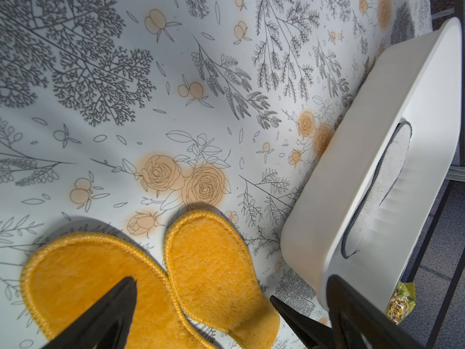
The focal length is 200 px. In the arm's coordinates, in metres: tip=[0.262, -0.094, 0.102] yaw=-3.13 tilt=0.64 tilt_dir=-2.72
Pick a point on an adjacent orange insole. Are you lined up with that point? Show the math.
Adjacent orange insole: pixel (221, 297)
Going straight down, the gripper lands at: (172, 219)
Gap right in the image: about 0.044 m
Gap up in the image: about -0.094 m
Image right, in the arm's axes = (cos(yaw), sin(yaw)) = (cos(-3.13), sin(-3.13)) = (-1.000, -0.012)
Image up, in the arm's axes = (-sin(yaw), cos(yaw)) = (0.012, -1.000)
Move = gap right * image right + gap up * image up = 0.044 * (-1.000, -0.012) + (-0.094) * (0.012, -1.000) = (-0.045, 0.093) m
New position = tip + move = (0.262, -0.094) + (-0.045, 0.093) = (0.217, -0.001) m
Length of the move = sqrt((-0.045)^2 + 0.093^2) = 0.103 m
Lined up (within 0.02 m)? 0.103 >= 0.02, so no
